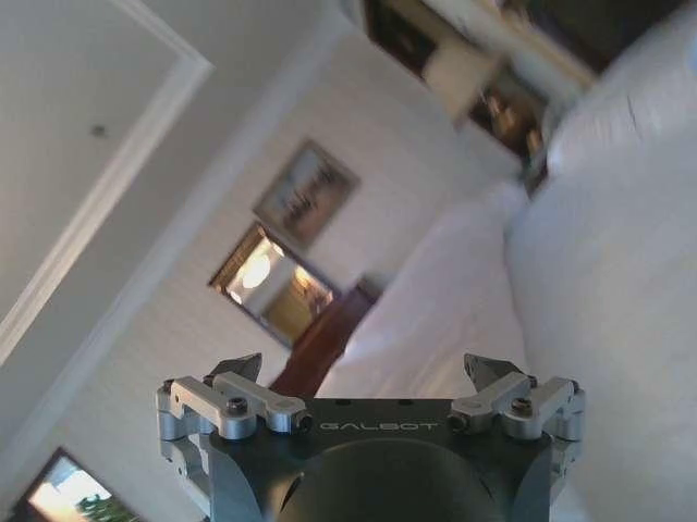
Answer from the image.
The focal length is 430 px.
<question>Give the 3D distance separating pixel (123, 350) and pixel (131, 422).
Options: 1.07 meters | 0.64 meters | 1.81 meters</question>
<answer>0.64 meters</answer>
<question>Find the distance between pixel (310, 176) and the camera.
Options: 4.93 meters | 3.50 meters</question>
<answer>3.50 meters</answer>
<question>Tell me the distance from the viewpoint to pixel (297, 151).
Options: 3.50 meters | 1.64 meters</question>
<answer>3.50 meters</answer>
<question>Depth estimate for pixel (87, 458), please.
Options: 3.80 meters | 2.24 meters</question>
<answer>3.80 meters</answer>
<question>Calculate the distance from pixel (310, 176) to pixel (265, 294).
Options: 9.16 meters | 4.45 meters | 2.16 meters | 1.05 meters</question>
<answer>1.05 meters</answer>
